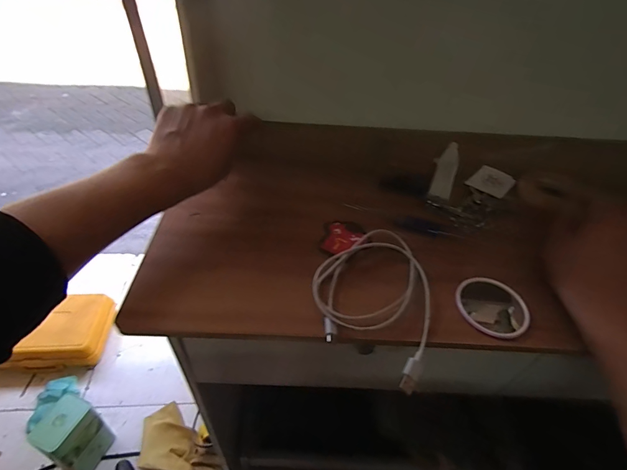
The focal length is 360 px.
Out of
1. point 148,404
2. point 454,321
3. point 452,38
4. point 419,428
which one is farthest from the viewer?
point 148,404

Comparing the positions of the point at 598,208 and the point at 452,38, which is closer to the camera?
the point at 598,208

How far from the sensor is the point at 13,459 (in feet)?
2.813

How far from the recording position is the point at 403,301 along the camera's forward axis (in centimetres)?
33.2

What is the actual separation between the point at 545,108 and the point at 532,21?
158 mm

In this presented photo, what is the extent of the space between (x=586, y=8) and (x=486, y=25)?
0.149m

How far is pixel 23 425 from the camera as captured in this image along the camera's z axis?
904 mm

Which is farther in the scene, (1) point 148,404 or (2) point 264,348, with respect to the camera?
(1) point 148,404

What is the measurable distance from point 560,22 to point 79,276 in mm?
1257

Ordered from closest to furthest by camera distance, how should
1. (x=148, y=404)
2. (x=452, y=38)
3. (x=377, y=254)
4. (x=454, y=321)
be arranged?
1. (x=454, y=321)
2. (x=377, y=254)
3. (x=452, y=38)
4. (x=148, y=404)

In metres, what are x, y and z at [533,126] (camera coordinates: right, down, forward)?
(0.438, -0.216, 0.727)

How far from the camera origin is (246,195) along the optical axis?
40.2 cm

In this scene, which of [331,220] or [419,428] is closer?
[331,220]

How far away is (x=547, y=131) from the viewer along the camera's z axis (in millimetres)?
718

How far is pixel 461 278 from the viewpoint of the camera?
0.368 m

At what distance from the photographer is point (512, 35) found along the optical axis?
67.5 cm

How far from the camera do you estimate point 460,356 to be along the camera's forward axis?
413mm

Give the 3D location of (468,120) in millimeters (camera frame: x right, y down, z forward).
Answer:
(330, -244, 776)

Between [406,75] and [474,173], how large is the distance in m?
0.329

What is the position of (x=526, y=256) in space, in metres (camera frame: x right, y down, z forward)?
(0.217, 0.022, 0.372)

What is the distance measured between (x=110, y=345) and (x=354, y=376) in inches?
36.28

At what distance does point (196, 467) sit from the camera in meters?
0.842

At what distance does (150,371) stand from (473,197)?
38.36 inches
